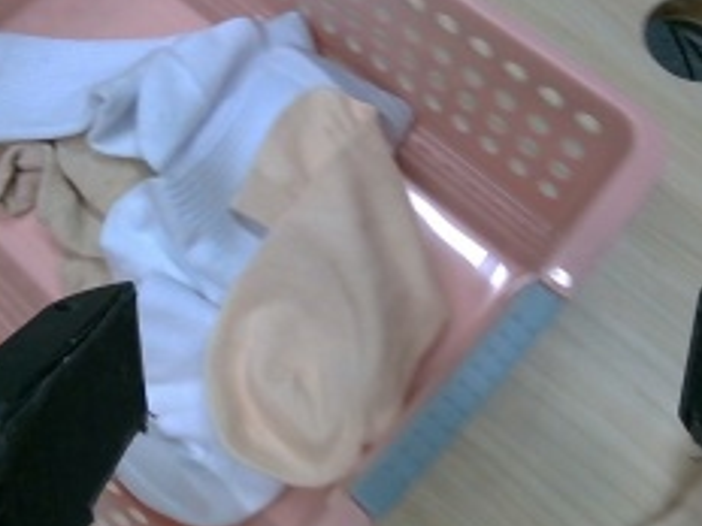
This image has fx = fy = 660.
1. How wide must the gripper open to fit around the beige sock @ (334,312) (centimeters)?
Roughly 7.8 cm
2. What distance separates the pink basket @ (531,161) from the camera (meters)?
Roughly 0.254 m
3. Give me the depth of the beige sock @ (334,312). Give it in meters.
Roughly 0.238 m
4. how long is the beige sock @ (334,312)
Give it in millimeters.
Roughly 145 mm
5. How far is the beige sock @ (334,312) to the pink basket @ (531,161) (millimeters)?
Roughly 96 mm
